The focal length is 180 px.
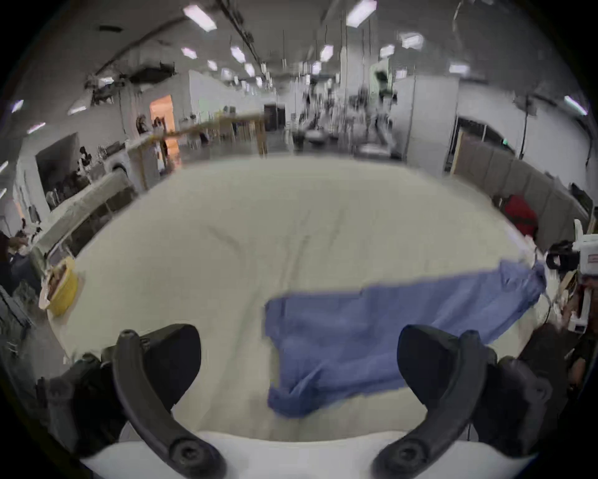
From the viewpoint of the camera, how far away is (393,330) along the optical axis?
21.8cm

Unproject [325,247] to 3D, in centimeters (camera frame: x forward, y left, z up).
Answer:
(36.6, -5.4, -1.4)

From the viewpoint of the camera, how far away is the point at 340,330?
0.733ft

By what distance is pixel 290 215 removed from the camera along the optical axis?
0.473 meters

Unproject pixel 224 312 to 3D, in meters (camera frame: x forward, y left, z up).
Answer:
(0.243, 0.115, -0.112)

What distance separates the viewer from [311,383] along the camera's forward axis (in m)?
0.166

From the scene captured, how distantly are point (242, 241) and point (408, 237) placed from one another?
16.06 inches

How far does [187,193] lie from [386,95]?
259.1 cm

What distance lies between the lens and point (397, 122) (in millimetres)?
2663

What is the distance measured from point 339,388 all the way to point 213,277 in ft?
0.895

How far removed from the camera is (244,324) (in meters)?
0.229

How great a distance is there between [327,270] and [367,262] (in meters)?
0.087

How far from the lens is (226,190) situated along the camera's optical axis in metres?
0.652

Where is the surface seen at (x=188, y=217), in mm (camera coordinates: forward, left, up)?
(485, 347, 72)

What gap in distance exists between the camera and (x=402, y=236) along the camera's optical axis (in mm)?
404

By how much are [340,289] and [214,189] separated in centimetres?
65.0

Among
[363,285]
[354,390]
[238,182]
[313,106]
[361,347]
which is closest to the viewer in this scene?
[354,390]

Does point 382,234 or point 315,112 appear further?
point 315,112

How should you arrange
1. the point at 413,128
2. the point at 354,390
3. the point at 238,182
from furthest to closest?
the point at 413,128 → the point at 238,182 → the point at 354,390

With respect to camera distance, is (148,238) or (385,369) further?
(148,238)

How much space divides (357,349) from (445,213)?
2.137ft

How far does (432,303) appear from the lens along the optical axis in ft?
0.797

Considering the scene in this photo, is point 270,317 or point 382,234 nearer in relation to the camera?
point 270,317
